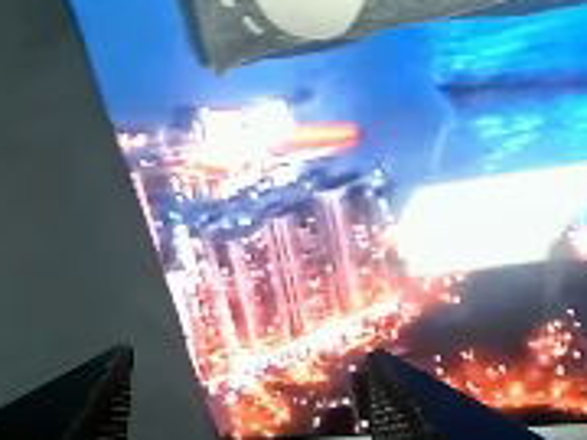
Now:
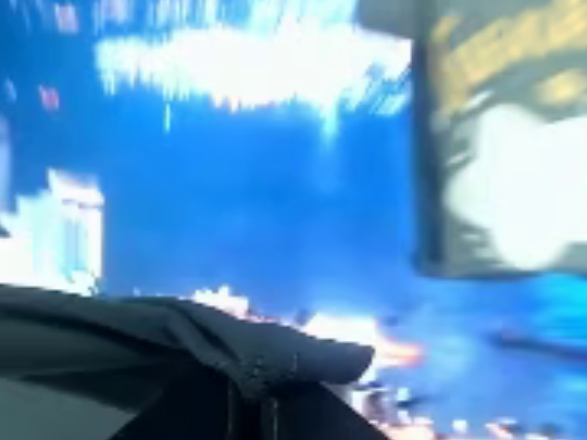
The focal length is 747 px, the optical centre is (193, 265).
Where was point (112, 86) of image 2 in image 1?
out of view
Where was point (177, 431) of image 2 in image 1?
on the gripper
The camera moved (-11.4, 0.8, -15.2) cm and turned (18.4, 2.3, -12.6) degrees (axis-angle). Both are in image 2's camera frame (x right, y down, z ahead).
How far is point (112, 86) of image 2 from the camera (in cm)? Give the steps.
Same point in image 1: out of view, so can't triangulate
Depth by eye ≈ 50.2 cm
